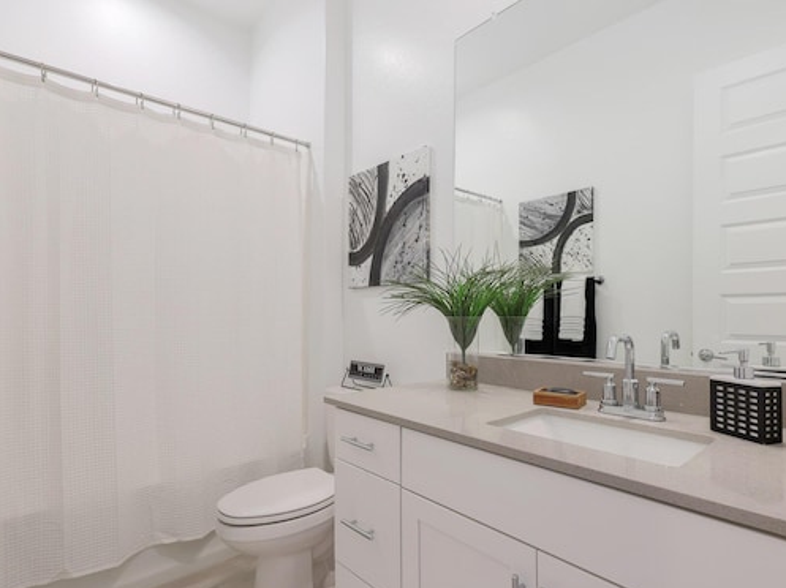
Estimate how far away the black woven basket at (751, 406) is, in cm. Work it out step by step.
Edges: (709, 410), (783, 410)
Physical size ≈ 14.5 cm
Apparent size = 783 - 709 = 74 px
Focal length ≈ 440 px
Depth = focal length × physical size / apparent size = 440 × 14.5 / 74 = 86.2 cm
